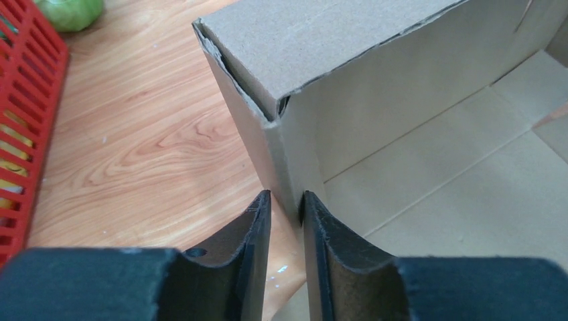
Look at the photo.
the box located at (441, 93) less than 10 cm from the end effector fingertips
no
How far past the fingertips, in the pointing direction, is the basket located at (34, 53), in centimeters? No need to be exact. Answer in a sentence.
Ignoring sideways offset, the basket is ahead of the fingertips along the gripper's axis by 17 cm.
How should I move, left or right, to get my gripper in line with the basket? Answer in a sentence.
The basket lies to the gripper's left.
